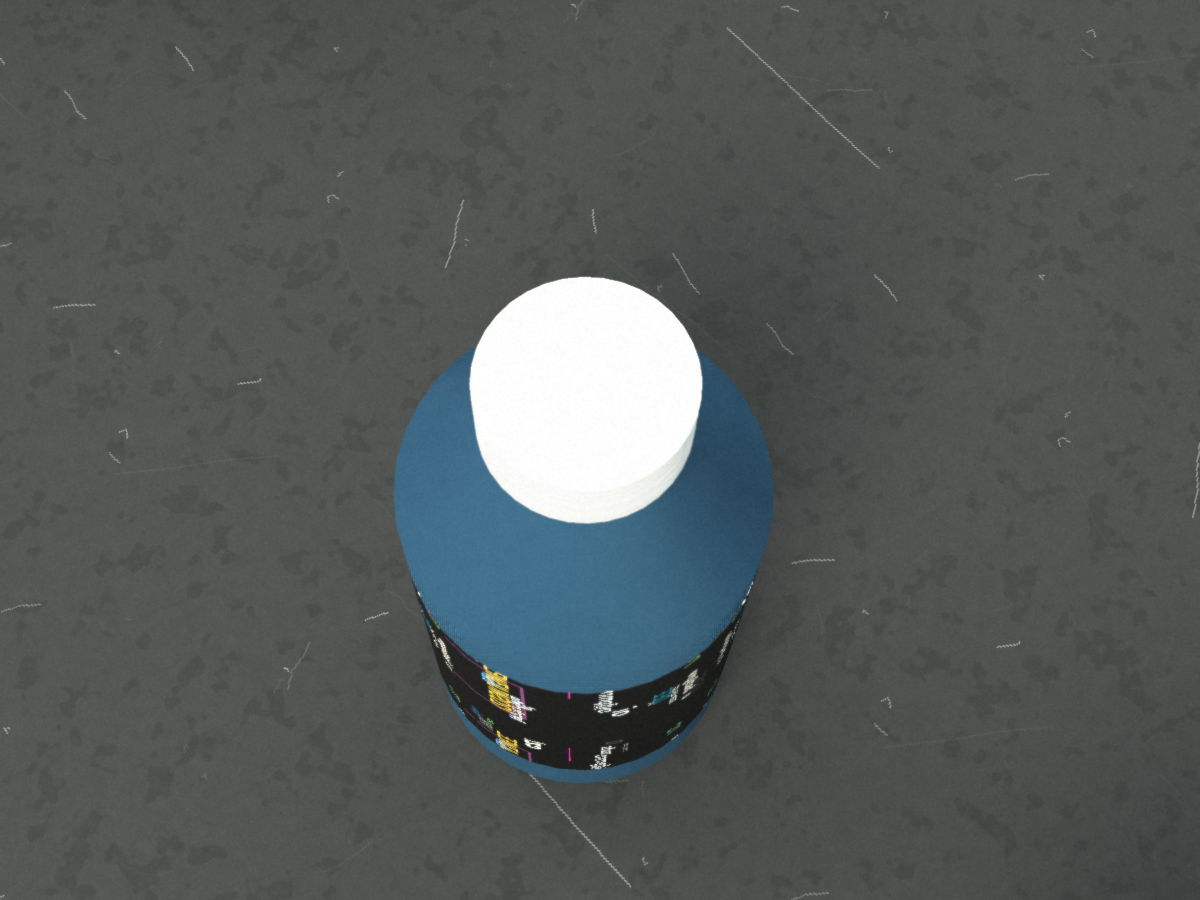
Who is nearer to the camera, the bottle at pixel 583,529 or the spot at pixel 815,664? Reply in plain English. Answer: Comparing the bottle at pixel 583,529 with the spot at pixel 815,664, the nearer to the camera is the bottle at pixel 583,529.
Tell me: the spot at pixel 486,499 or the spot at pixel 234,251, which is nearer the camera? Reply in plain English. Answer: Of the spot at pixel 486,499 and the spot at pixel 234,251, the one in front from the camera's view is the spot at pixel 486,499.
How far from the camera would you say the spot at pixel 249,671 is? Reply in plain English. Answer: The camera sees the spot at pixel 249,671 at a depth of 350 millimetres.
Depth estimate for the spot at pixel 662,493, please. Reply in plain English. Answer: The z-distance from the camera to the spot at pixel 662,493 is 238 millimetres.
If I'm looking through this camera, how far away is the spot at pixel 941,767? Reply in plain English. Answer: From the viewpoint of this photo, the spot at pixel 941,767 is 345 millimetres away.
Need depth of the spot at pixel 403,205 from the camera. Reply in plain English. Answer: The camera is separated from the spot at pixel 403,205 by 387 millimetres.
